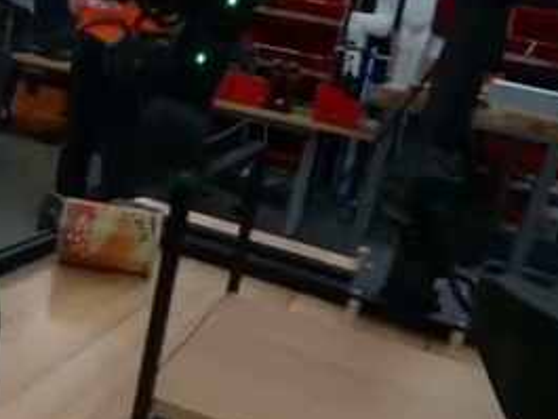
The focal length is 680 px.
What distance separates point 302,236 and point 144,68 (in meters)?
2.715

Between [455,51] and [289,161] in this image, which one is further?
[289,161]

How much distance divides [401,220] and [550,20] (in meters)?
3.188

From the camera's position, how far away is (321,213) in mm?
3486

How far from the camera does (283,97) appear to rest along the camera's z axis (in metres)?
3.315

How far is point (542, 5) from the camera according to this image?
353.2 cm

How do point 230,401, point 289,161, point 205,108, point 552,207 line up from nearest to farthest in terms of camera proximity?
point 230,401 → point 205,108 → point 552,207 → point 289,161

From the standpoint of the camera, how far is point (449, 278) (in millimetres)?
738

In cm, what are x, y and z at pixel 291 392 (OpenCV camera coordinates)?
(0.7, 12.0, 45.4)

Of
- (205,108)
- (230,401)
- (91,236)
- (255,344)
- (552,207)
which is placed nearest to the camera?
(230,401)

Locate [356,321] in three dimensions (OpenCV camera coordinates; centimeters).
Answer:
(7.6, 11.2, 71.0)

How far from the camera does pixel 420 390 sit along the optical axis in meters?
0.513

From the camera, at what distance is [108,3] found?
1.978 feet

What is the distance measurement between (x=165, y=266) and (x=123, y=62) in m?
0.273

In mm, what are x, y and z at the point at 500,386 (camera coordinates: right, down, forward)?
(33, 27, 108)

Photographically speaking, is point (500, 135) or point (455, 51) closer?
point (455, 51)

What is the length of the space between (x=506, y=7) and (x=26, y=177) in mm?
3576

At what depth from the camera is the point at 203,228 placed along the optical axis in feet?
2.737

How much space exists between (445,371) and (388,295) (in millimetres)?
186

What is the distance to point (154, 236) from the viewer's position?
0.688m

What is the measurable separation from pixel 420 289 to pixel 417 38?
1.938m

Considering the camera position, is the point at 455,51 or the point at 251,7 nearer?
the point at 251,7

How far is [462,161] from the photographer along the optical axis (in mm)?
706
